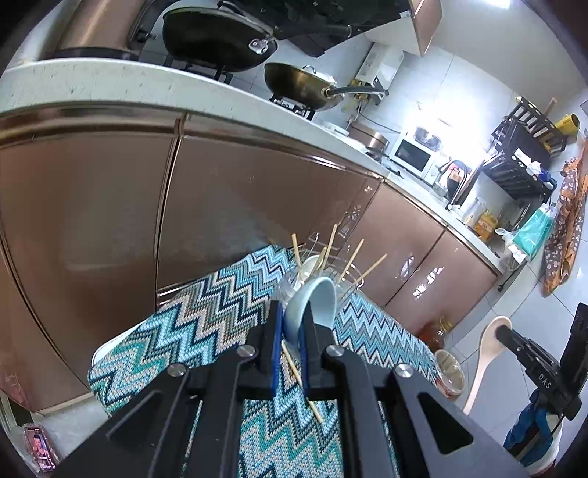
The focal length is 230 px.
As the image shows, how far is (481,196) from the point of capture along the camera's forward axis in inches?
48.40

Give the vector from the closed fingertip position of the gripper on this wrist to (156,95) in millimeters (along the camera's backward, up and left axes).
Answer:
(-41, 201, 147)

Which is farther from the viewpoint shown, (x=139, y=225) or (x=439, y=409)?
(x=139, y=225)

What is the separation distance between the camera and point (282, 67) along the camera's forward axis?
0.568 metres

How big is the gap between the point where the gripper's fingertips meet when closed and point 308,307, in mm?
23

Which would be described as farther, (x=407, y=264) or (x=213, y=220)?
(x=407, y=264)

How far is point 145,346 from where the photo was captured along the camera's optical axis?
0.252 metres

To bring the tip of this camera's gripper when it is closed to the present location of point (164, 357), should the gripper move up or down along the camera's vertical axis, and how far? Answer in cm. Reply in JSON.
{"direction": "down", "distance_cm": 12.2}

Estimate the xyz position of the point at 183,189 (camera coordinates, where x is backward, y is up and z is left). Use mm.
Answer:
(-300, 86, 158)

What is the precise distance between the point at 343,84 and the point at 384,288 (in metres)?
1.373

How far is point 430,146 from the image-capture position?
1358mm

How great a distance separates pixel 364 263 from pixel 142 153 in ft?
4.283

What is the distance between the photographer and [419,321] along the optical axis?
46.25 inches

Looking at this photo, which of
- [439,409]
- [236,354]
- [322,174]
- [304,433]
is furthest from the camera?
[322,174]

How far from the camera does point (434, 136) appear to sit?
1.320 metres

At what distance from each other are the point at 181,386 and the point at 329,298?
94 millimetres

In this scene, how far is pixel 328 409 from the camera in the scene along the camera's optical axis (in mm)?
295

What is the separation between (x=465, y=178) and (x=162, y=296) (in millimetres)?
1766

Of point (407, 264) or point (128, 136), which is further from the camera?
point (407, 264)

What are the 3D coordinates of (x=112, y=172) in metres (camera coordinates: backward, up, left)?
(-0.193, 0.088, 0.211)

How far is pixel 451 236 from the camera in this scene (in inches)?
39.42

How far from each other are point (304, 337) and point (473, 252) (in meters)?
1.308

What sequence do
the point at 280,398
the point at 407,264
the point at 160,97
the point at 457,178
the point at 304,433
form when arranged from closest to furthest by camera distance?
the point at 160,97 → the point at 304,433 → the point at 280,398 → the point at 407,264 → the point at 457,178

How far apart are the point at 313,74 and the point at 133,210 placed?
2.147 feet

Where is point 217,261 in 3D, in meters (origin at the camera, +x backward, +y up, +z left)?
(-0.487, -0.032, 0.166)

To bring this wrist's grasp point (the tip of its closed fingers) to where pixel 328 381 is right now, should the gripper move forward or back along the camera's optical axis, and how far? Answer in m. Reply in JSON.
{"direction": "back", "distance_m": 0.063}

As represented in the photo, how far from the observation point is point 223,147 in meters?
0.305
